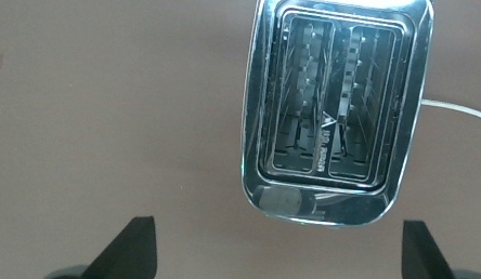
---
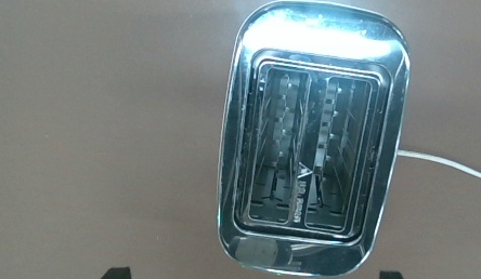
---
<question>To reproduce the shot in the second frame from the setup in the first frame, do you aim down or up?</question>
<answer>up</answer>
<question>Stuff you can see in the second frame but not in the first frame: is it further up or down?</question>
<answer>up</answer>
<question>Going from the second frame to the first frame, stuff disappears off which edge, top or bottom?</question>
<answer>top</answer>
